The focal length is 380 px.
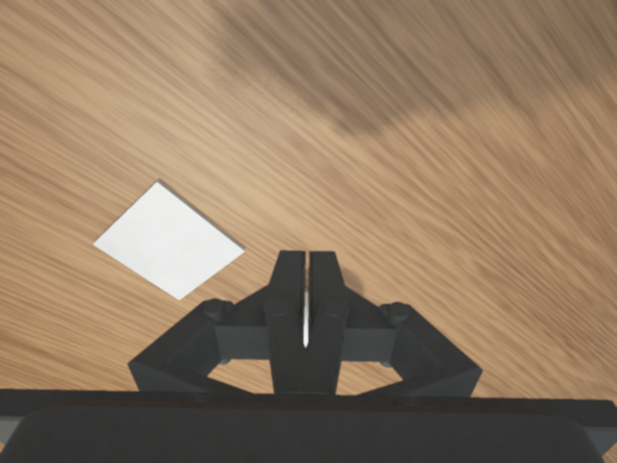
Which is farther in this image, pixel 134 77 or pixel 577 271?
pixel 577 271

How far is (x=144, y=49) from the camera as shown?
5.14 inches

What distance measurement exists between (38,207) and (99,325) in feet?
0.257

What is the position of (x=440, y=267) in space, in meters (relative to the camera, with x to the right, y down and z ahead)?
(0.065, 0.018, 0.190)

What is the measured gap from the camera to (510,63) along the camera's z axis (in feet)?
0.439

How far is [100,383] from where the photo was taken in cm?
24.8

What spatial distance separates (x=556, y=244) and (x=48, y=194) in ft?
0.756

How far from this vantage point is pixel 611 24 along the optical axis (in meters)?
0.127

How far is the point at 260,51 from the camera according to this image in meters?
0.131

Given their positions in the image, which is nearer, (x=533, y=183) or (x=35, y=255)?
(x=533, y=183)

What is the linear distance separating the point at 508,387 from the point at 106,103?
10.99 inches

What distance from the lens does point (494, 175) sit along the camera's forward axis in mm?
160

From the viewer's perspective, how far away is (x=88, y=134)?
0.148 meters

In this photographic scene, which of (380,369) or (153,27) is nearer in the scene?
(153,27)

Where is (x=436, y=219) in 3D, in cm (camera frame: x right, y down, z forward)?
(5.8, -0.6, 17.3)

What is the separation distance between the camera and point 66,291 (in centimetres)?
19.8

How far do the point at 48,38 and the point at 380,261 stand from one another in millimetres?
157

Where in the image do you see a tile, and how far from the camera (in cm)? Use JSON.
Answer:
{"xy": [169, 242], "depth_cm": 17.7}
